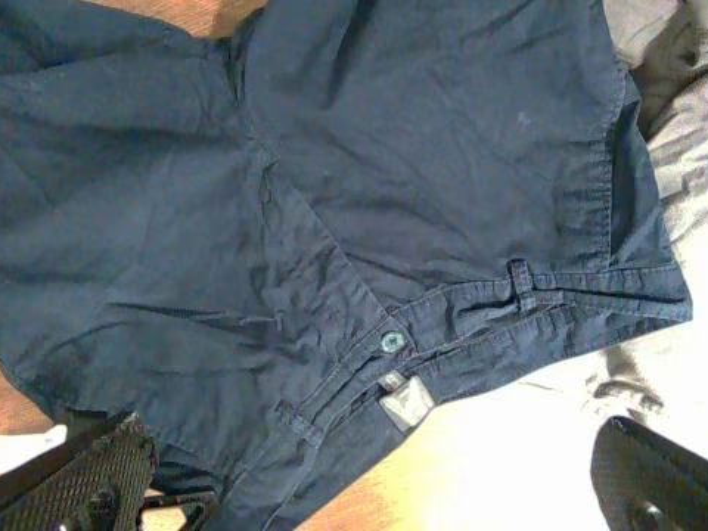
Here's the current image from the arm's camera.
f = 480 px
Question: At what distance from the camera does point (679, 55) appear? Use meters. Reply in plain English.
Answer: Looks like 0.315 m.

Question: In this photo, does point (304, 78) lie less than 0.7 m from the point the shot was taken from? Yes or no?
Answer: yes

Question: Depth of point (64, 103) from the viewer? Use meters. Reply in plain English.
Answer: I'd estimate 0.399 m.

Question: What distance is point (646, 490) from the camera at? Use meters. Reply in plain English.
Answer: Its depth is about 0.077 m.

